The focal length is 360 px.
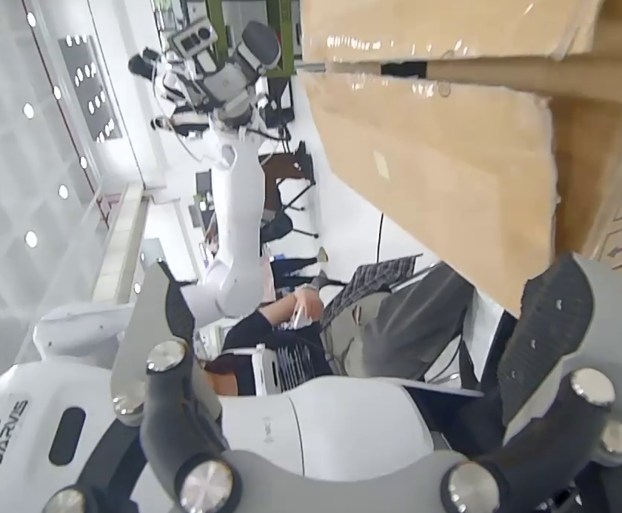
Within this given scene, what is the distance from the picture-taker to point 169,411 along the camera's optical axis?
0.073 metres

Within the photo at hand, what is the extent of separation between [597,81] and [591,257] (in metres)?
0.067

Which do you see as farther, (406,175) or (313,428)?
(313,428)

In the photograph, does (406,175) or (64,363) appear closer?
(406,175)

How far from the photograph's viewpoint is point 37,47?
559.9cm

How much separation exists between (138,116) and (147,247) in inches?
87.38

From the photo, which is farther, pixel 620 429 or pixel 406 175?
pixel 406 175

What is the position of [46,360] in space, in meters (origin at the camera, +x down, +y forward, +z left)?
(0.139, 0.501, 0.351)

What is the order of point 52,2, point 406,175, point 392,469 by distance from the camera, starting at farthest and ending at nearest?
point 52,2, point 392,469, point 406,175

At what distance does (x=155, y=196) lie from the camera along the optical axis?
662.8 centimetres

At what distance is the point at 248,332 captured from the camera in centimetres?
124.4

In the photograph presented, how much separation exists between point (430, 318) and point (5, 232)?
5.493 m

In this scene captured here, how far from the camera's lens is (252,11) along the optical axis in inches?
73.39

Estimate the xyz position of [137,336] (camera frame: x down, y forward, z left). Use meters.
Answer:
(0.020, 0.095, 0.044)

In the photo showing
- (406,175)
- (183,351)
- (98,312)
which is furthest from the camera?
(98,312)

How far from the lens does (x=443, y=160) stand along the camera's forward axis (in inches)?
7.11

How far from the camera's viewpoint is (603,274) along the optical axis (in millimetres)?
75

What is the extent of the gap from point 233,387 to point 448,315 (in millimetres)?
701

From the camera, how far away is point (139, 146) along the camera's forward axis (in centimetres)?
638.6

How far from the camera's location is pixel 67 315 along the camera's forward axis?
0.598m

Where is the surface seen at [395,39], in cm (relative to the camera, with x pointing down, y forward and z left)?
(-11.7, 18.1, -4.4)

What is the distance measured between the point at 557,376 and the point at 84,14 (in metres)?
7.554

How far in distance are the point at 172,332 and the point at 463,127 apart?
14.1 centimetres
